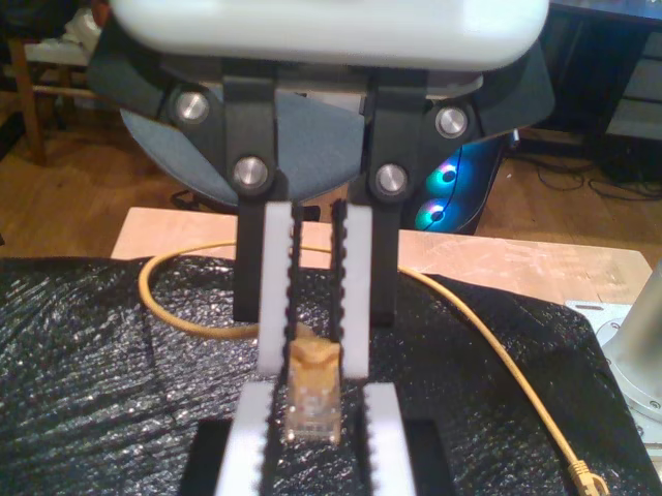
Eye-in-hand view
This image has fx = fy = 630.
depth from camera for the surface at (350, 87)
Looks like 5.9 in.
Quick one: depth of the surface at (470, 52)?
5.1 in or so.
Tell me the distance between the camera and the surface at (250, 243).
5.8 in, roughly.
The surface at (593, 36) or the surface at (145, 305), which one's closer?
The surface at (145, 305) sits closer.
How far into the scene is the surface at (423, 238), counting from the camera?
Depth: 28.4 in.
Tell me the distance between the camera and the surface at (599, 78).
Approximately 103.9 in.
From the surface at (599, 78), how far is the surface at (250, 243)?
The distance is about 111.3 in.
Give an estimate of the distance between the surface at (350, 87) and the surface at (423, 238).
approx 22.8 in
